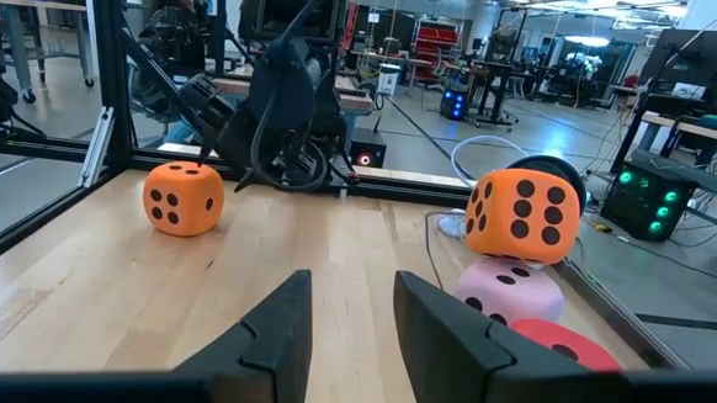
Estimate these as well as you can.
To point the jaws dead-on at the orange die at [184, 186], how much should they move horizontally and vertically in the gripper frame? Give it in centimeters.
18.1 cm to the left, then 8.0 cm down.
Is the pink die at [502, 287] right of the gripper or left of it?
Right.
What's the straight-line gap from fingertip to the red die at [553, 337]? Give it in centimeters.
25.6 cm.
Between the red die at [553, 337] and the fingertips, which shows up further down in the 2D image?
The red die at [553, 337].
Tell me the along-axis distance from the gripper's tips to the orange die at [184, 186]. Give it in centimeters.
38.6 cm.
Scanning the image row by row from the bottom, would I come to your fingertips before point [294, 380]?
No.
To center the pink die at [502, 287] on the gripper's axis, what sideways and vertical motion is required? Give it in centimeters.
15.0 cm to the right, then 12.5 cm down.
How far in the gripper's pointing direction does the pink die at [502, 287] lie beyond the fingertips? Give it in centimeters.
21.5 cm.
